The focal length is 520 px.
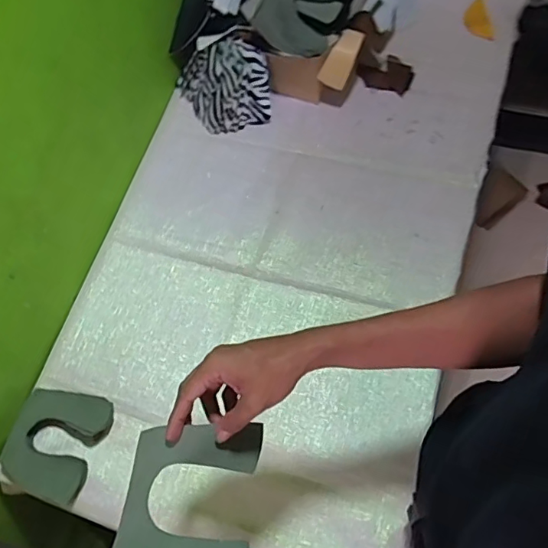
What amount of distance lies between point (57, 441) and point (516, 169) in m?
1.639

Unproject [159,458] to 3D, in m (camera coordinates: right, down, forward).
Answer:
(-0.110, 0.178, 0.487)

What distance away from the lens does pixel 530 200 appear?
1.695m

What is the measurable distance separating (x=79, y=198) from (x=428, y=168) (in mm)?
596

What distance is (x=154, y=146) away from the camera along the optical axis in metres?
0.971

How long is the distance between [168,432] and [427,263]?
1.772 ft

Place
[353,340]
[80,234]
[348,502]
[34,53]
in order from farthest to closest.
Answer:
[80,234] → [348,502] → [34,53] → [353,340]

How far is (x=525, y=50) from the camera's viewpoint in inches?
51.27

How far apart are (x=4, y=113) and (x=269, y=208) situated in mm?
451

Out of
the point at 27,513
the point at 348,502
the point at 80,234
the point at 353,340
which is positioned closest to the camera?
the point at 353,340

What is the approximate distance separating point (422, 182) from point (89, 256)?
58.9 centimetres

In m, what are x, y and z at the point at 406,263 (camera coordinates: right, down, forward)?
(0.215, -0.016, 0.864)

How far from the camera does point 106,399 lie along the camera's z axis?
31.44 inches

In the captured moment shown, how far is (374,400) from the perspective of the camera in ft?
2.518

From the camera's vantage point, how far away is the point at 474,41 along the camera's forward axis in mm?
1026

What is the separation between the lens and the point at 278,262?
2.900 feet

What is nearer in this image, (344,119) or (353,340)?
(353,340)

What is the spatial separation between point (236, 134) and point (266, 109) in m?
0.072

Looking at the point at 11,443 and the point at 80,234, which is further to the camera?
the point at 80,234

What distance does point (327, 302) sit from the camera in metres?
0.847

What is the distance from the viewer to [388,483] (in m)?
0.726

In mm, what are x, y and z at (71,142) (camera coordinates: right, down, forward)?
(-312, -202, 788)

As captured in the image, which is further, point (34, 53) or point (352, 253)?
point (352, 253)
